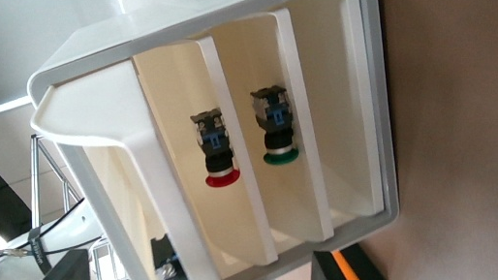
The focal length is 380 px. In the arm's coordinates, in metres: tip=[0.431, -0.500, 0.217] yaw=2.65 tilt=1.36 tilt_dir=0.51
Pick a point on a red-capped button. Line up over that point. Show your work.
Red-capped button: pixel (218, 154)
Spot straight below the gripper: (200, 271)
Error right in the picture ≈ -0.132 m, ignoring height (the point only appears right of the landing spot because of the viewpoint)
Error up in the picture ≈ -0.181 m, ignoring height (the point only appears above the landing spot because of the viewpoint)
Picture right, in the arm's axes = (cos(yaw), sin(yaw)) = (cos(2.65), sin(2.65)) = (-0.882, 0.472)
Picture up, in the arm's axes = (-sin(yaw), cos(yaw)) = (-0.472, -0.882)
Move = error right * picture right + error up * picture up = -0.132 * (-0.882, 0.472) + (-0.181) * (-0.472, -0.882) = (0.202, 0.097) m
New position = tip + move = (0.431, -0.500) + (0.202, 0.097) = (0.633, -0.403) m
Length of the move = sqrt(0.202^2 + 0.097^2) = 0.224 m
Lined up before the move (within 0.02 m)? 0.224 >= 0.02, so no
